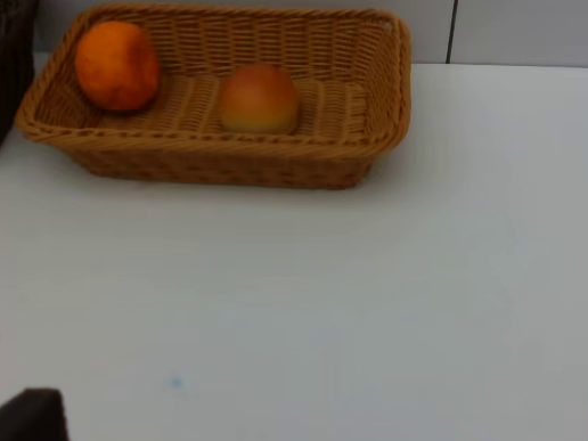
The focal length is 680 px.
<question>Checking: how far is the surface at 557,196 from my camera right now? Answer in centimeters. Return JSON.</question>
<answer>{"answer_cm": 52.8}</answer>
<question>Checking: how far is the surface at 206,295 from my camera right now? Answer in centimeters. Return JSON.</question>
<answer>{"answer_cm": 47.5}</answer>
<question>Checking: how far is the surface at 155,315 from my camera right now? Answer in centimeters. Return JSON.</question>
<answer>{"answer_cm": 46.6}</answer>
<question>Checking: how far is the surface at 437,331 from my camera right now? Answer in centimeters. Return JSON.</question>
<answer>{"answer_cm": 44.4}</answer>
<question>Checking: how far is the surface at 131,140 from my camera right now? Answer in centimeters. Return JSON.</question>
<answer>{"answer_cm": 49.4}</answer>
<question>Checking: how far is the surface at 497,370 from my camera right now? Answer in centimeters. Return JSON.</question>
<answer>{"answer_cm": 42.1}</answer>
